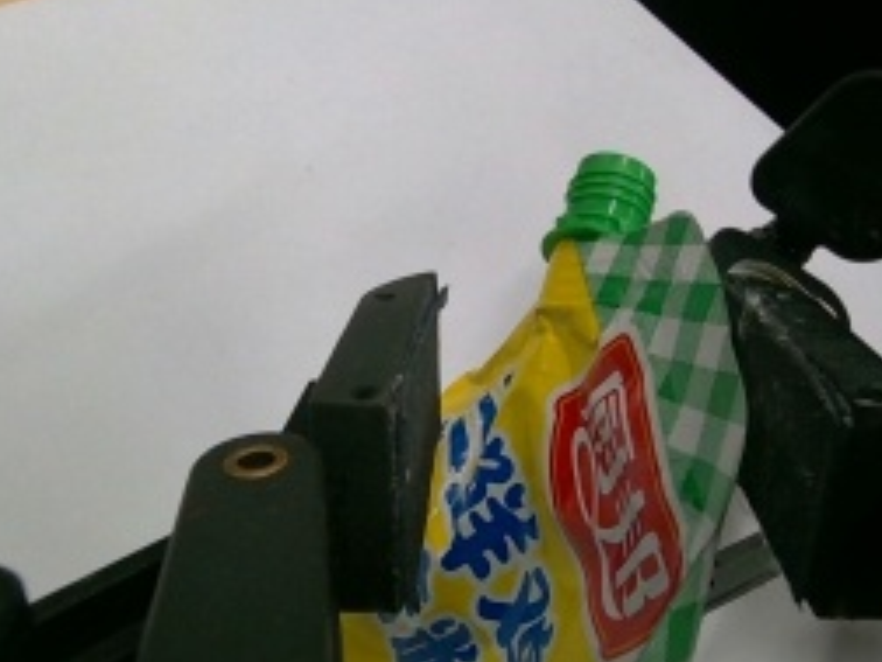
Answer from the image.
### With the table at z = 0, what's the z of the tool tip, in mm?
Approximately 182 mm.

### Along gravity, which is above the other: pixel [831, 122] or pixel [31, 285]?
Pixel [831, 122].

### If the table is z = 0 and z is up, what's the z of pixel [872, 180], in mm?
Approximately 125 mm.

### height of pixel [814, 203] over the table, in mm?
Approximately 103 mm.

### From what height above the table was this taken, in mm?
Approximately 264 mm.

